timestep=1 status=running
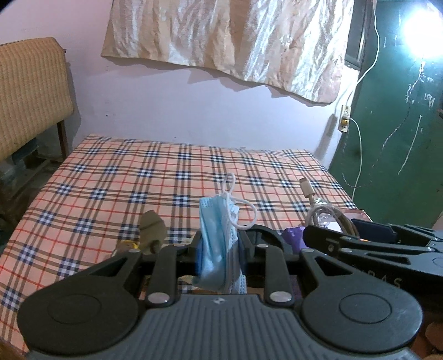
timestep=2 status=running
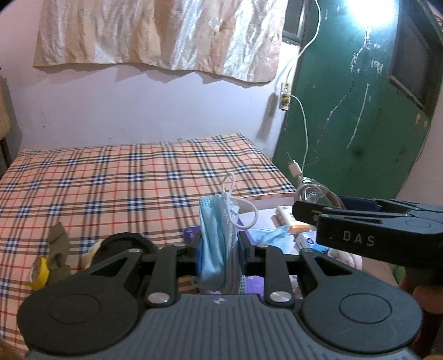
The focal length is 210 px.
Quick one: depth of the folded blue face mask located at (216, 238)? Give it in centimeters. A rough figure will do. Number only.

13

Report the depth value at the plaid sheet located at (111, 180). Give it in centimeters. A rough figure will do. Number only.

46

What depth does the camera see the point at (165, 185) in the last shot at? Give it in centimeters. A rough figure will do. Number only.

48

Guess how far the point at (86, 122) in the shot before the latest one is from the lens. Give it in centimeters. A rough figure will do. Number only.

97

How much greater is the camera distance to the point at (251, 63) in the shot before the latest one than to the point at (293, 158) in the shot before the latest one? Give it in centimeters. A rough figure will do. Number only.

15

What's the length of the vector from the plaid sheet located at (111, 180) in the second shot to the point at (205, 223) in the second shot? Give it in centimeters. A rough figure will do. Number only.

41

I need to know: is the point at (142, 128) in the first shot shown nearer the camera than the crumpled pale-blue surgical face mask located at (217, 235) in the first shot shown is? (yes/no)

no

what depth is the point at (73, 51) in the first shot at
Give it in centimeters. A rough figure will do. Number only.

71

